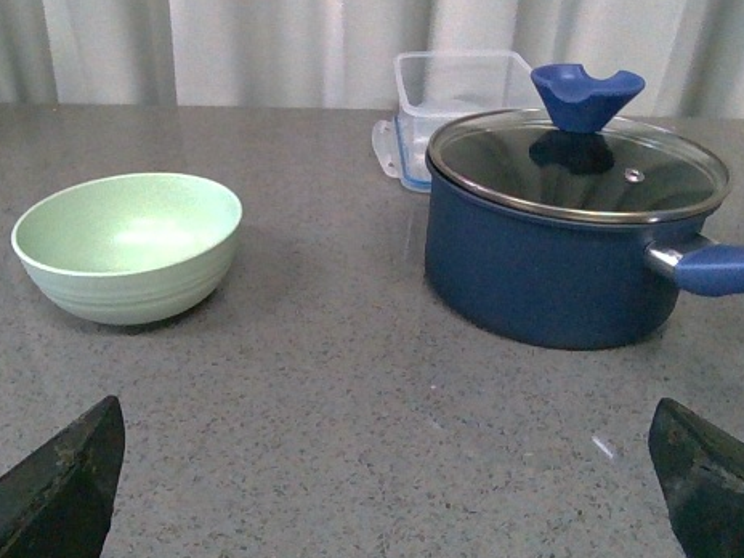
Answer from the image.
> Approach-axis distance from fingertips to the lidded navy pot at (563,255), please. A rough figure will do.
22cm.
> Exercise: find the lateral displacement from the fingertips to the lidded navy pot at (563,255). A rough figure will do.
Right by 12cm.
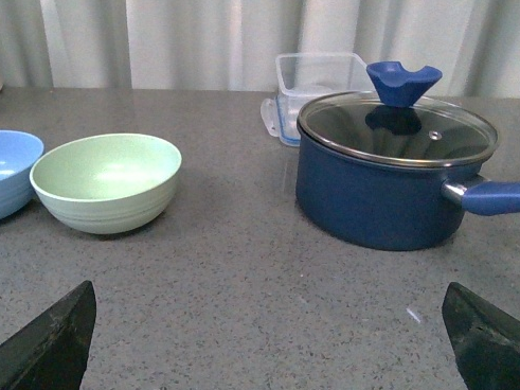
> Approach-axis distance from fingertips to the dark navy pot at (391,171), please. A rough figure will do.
21cm.
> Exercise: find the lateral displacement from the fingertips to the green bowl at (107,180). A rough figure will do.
Left by 13cm.
